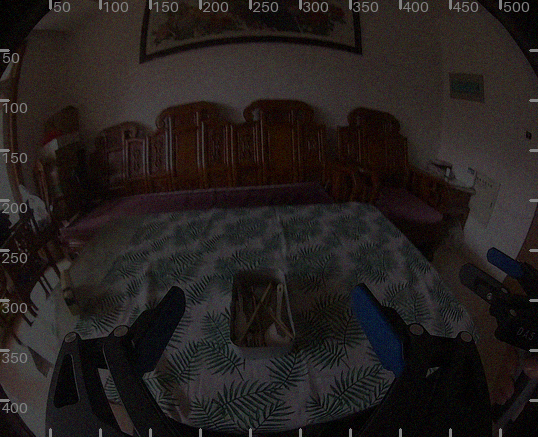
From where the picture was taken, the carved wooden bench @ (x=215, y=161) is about 1441 millimetres away.
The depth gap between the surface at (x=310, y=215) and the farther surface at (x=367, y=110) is 484 millimetres.
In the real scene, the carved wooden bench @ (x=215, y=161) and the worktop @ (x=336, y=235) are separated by 1096 millimetres, point to point.
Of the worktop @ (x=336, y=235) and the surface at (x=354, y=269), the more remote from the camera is the worktop @ (x=336, y=235).
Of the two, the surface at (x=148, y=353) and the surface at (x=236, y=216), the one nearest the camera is the surface at (x=148, y=353).
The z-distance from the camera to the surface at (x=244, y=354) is 335 millimetres.
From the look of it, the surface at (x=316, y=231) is 748 millimetres from the camera.
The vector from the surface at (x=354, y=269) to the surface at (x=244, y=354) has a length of 395 millimetres.
